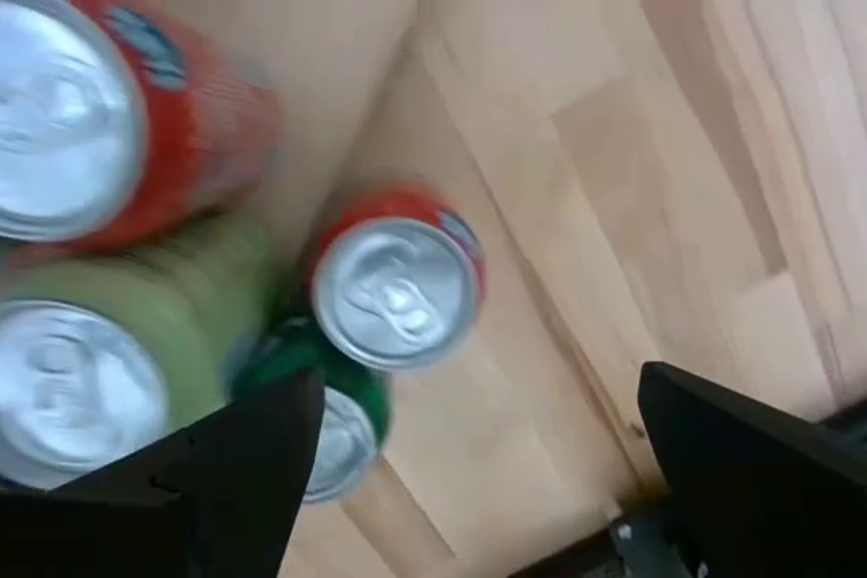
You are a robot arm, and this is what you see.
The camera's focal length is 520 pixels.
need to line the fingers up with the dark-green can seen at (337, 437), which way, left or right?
From what I can see, left.
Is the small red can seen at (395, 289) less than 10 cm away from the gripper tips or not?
Yes.
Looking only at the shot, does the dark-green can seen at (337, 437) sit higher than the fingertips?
No.
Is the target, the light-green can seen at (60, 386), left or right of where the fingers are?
Left, I think.
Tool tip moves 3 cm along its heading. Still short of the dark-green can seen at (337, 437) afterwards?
Yes.
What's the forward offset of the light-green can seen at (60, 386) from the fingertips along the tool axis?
13 mm forward.
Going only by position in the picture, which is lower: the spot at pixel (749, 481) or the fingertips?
The spot at pixel (749, 481) is lower in the picture.
